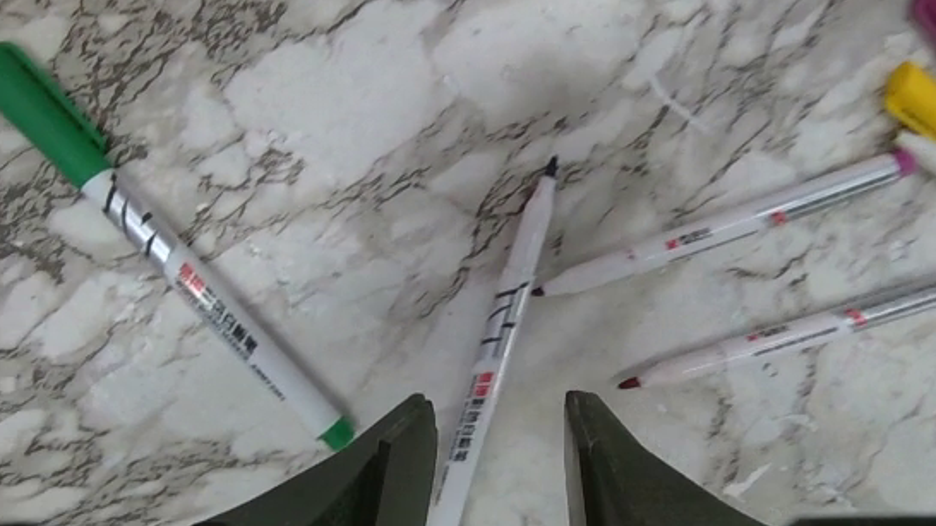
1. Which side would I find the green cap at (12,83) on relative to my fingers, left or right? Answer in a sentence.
Relative to the gripper, the green cap at (12,83) is on the left.
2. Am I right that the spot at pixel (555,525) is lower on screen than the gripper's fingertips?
Yes.
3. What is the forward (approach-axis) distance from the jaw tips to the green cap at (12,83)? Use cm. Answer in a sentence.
Ignoring sideways offset, the green cap at (12,83) is ahead of the fingertips along the tool axis by 7.3 cm.
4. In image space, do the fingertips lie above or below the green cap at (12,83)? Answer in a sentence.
In the picture, the fingertips are below the green cap at (12,83).
